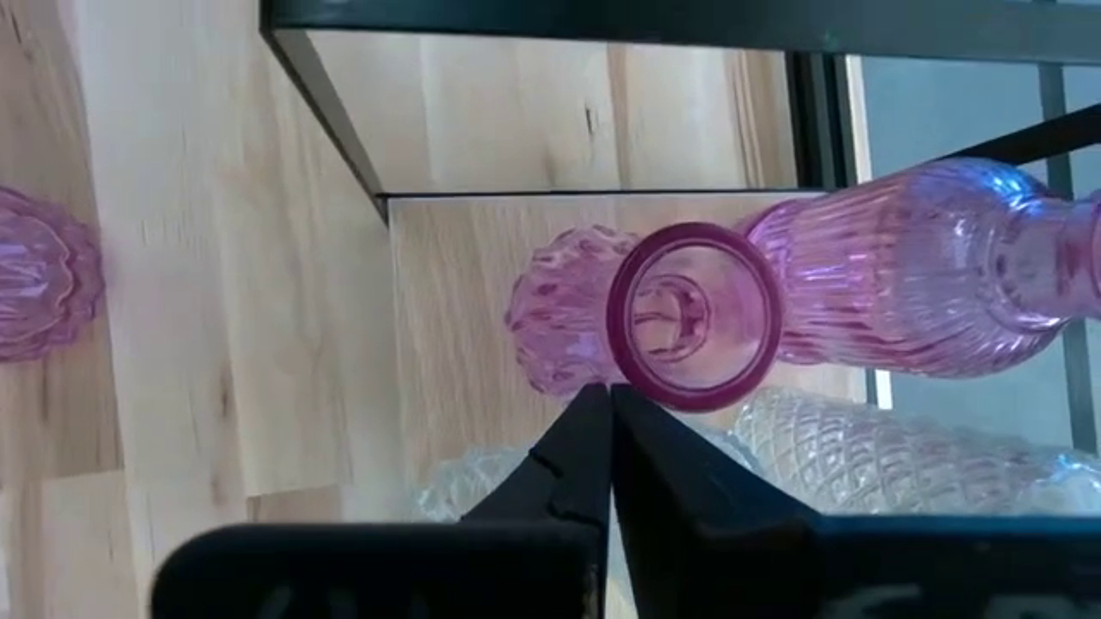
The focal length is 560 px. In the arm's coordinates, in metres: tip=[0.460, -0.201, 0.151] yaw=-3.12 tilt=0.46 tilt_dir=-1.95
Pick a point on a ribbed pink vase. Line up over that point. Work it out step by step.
Ribbed pink vase: pixel (52, 275)
Going straight down, the gripper lands at: (522, 368)
Error right in the picture ≈ -0.175 m
Error up in the picture ≈ 0.037 m
Picture right, in the arm's axes = (cos(yaw), sin(yaw)) = (cos(-3.12), sin(-3.12)) = (-1.000, -0.022)
Picture up, in the arm's axes = (-sin(yaw), cos(yaw)) = (0.022, -1.000)
Move = error right · picture right + error up · picture up = -0.175 · (-1.000, -0.022) + 0.037 · (0.022, -1.000) = (0.176, -0.033) m
Target = tip + move = (0.460, -0.201) + (0.176, -0.033) = (0.636, -0.234) m
Length of the move = √(0.176² + (-0.033)²) = 0.179 m
Lined up before the move (within 0.02 m)? 0.179 ≥ 0.02, so no
